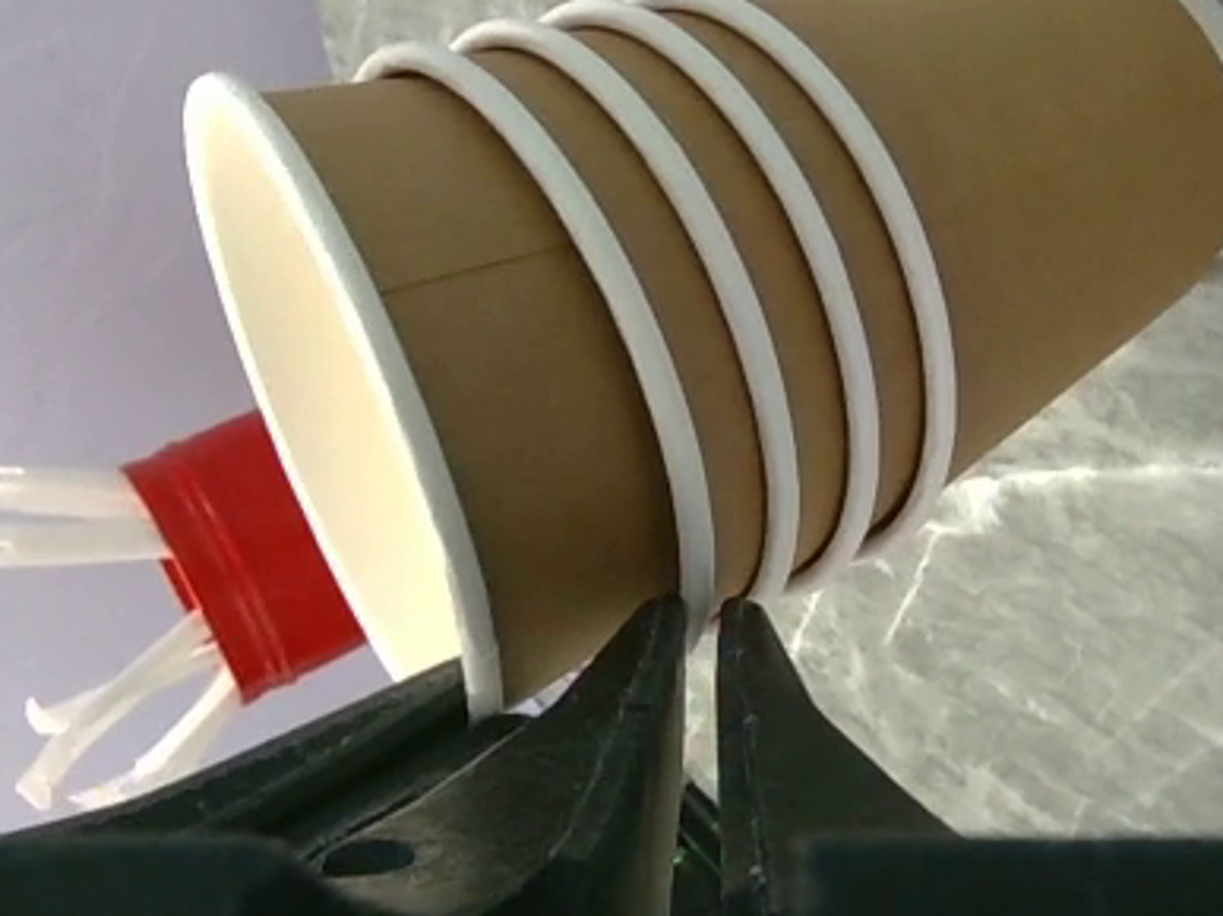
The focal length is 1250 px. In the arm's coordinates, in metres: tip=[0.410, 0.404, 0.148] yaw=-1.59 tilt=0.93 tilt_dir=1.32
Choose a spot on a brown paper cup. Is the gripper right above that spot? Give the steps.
Brown paper cup: at (1069, 112)
Spot straight below the gripper: (826, 562)
Gap right in the image ≈ -0.017 m (measured in the arm's xy plane; from this camera angle, the point appears right of the landing spot)
Gap up in the image ≈ 0.040 m
Image right, in the arm's axes = (cos(yaw), sin(yaw)) = (cos(-1.59), sin(-1.59)) = (-0.019, -1.000)
Image up, in the arm's axes = (-sin(yaw), cos(yaw)) = (1.000, -0.019)
Move = gap right × image right + gap up × image up = -0.017 × (-0.019, -1.000) + 0.040 × (1.000, -0.019) = (0.040, 0.016) m
Goal = tip + move = (0.410, 0.404) + (0.040, 0.016) = (0.450, 0.420) m
Distance to move = √(0.040² + 0.016²) = 0.043 m
Lined up (within 0.02 m)? 0.043 ≥ 0.02, so no
